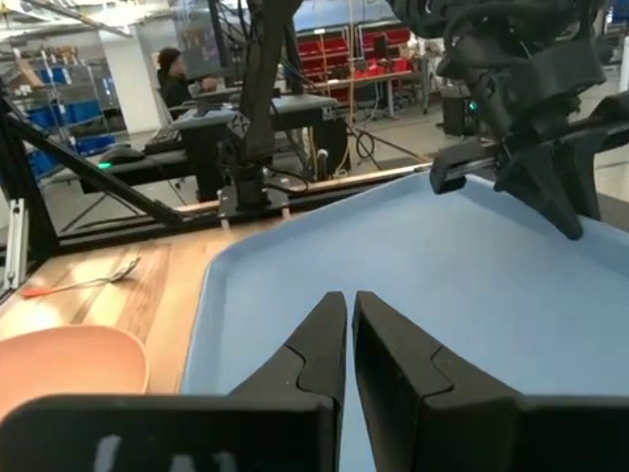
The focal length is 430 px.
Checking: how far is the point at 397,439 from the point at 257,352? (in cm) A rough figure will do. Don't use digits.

thirty centimetres

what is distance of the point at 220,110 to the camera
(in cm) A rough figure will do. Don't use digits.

one hundred five centimetres

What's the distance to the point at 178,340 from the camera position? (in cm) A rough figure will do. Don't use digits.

forty-one centimetres

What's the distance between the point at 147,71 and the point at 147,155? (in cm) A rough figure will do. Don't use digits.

three hundred sixty-two centimetres

